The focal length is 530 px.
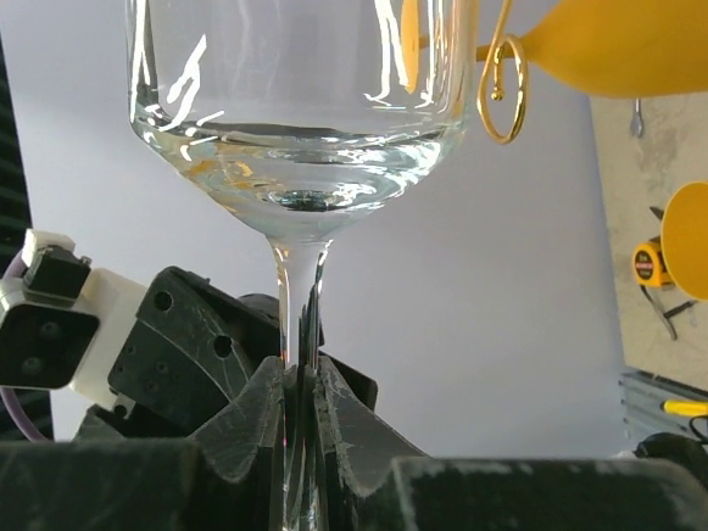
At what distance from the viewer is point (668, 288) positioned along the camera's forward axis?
710 mm

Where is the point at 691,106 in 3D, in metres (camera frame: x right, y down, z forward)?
(0.379, -0.179, 0.631)

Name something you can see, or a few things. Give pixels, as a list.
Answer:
- clear wine glass (299, 87)

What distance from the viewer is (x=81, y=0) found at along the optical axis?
83.9cm

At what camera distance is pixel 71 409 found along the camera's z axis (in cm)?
83.0

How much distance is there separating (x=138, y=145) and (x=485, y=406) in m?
0.703

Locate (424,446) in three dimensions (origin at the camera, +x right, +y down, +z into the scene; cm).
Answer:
(11.1, 29.0, 85.3)

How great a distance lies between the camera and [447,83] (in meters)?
0.102

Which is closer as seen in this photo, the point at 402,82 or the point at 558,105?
the point at 402,82

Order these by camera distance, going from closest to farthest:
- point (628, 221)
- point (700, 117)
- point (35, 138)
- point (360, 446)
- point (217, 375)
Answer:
point (360, 446), point (217, 375), point (700, 117), point (628, 221), point (35, 138)

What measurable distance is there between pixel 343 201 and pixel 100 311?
171mm

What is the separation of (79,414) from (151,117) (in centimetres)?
88.4

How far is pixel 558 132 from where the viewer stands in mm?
857

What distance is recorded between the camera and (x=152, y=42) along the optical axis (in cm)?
9.6

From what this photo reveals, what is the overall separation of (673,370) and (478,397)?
26.6cm

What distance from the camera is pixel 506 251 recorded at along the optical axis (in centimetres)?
85.6

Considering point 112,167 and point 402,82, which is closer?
point 402,82

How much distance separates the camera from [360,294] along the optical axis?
0.852 metres
